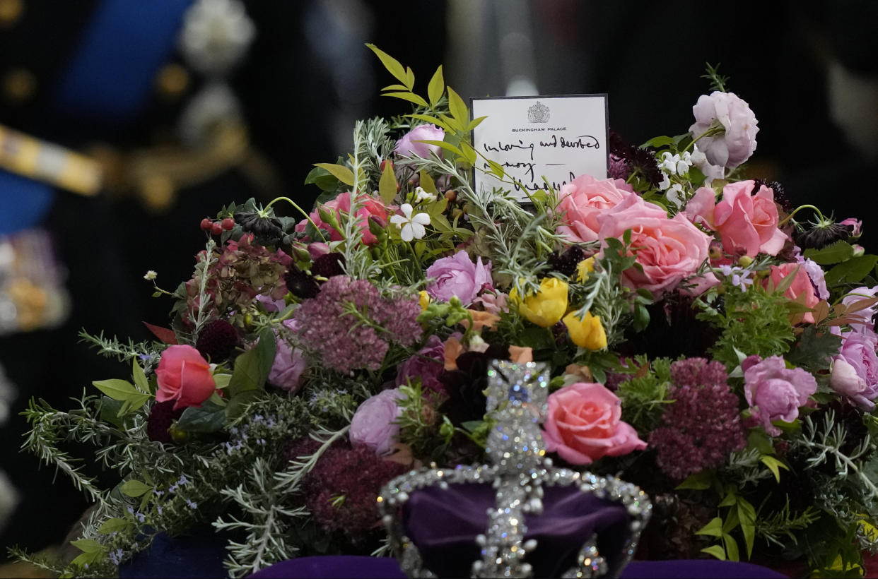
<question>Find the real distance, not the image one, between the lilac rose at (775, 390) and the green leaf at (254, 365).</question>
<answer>They're about 42.2 centimetres apart.</answer>
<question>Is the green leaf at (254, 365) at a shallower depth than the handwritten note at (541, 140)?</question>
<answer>Yes.</answer>
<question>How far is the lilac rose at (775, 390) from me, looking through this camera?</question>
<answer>Maybe 98.5 centimetres.</answer>
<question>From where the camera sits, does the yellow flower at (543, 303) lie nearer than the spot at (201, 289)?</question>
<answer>Yes.</answer>
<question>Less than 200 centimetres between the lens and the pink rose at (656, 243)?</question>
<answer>Yes.</answer>
